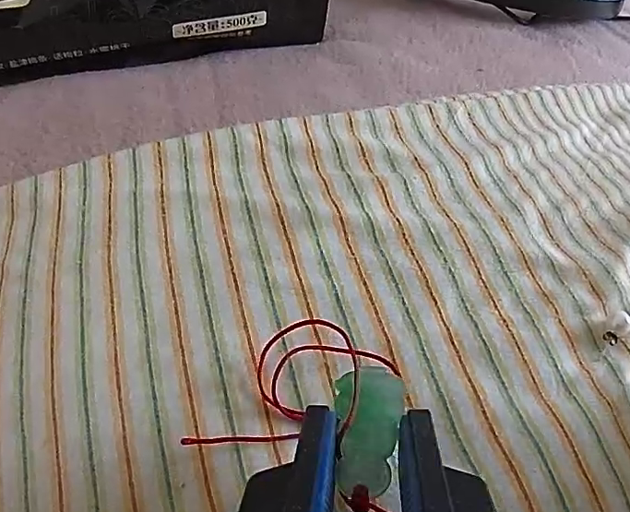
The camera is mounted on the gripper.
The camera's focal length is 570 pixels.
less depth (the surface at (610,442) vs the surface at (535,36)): The surface at (610,442).
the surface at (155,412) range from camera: 140 mm.
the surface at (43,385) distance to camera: 141 mm.
